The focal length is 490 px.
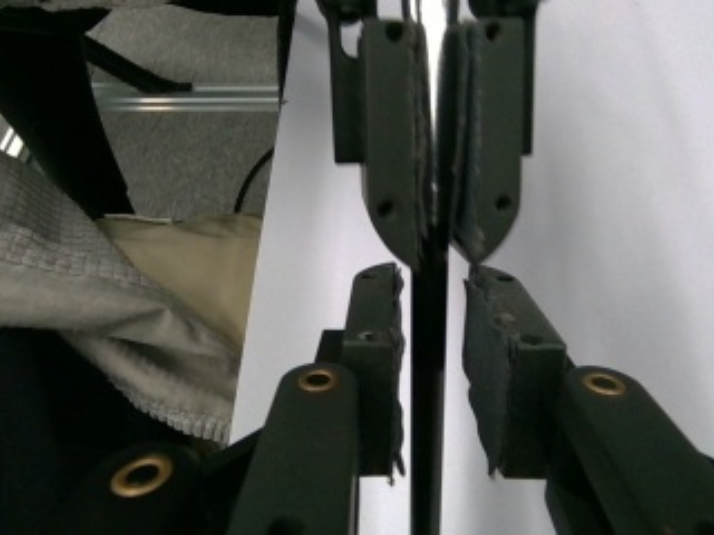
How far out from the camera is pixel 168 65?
1.166 meters

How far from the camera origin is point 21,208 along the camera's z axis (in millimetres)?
290

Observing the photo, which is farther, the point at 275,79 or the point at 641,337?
the point at 275,79

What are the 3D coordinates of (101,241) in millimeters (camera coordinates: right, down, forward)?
(-161, -16, 316)

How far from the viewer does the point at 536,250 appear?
0.211 metres

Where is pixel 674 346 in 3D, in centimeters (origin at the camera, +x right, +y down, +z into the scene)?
(12.6, 3.1, 18.4)

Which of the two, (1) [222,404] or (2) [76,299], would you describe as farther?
(1) [222,404]

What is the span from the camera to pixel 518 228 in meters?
0.217

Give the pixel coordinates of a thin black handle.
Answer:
(427, 424)

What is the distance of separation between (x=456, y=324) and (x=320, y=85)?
0.504 ft

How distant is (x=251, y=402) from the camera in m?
0.190

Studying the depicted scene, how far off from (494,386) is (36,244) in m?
0.284

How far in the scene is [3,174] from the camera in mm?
297

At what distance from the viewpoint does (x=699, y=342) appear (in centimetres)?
18.4

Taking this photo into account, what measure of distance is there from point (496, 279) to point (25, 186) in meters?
0.314

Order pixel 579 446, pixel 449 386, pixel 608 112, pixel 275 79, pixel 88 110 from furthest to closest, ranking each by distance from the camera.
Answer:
pixel 275 79
pixel 88 110
pixel 608 112
pixel 449 386
pixel 579 446

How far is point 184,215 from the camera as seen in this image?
0.978 meters

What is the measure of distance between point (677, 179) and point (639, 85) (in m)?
0.063
